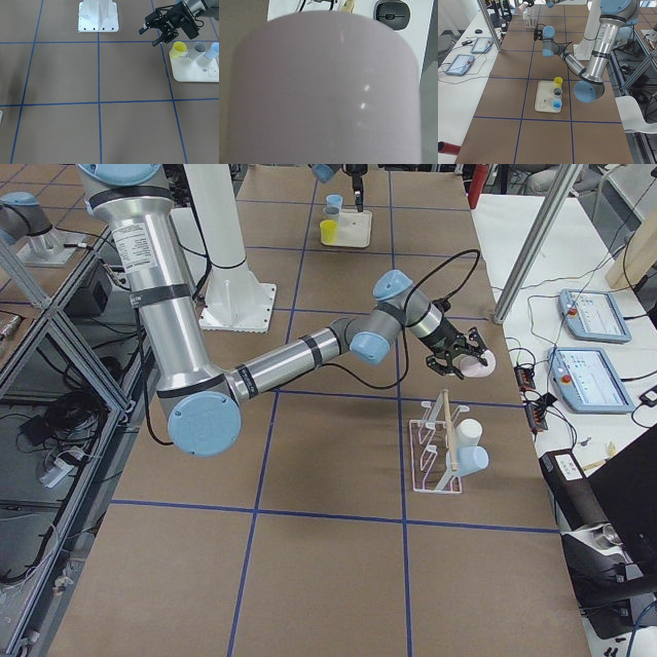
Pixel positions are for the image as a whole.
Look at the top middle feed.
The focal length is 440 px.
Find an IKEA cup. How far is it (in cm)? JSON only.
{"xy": [322, 135], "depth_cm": 13.1}
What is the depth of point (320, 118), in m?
0.13
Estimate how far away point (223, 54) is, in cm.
47.7
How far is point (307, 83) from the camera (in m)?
0.14
